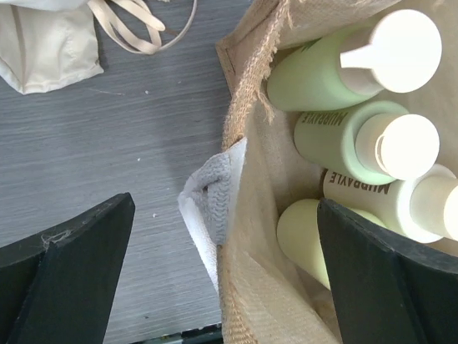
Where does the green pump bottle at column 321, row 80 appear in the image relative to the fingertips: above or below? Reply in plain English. The green pump bottle at column 321, row 80 appears above the fingertips in the image.
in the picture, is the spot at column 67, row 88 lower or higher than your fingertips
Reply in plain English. In the picture, the spot at column 67, row 88 appears higher than the fingertips.
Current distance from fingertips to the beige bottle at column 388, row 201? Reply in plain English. Right now, the beige bottle at column 388, row 201 is 17.8cm from the gripper tips.
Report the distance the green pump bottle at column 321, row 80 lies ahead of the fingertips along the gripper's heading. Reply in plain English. Projected onto the approach axis, the distance from the fingertips to the green pump bottle at column 321, row 80 comes to 12.4cm.
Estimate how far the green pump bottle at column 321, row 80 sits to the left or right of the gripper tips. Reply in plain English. The left/right displacement of the green pump bottle at column 321, row 80 relative to the tool tip is 7.1cm right.
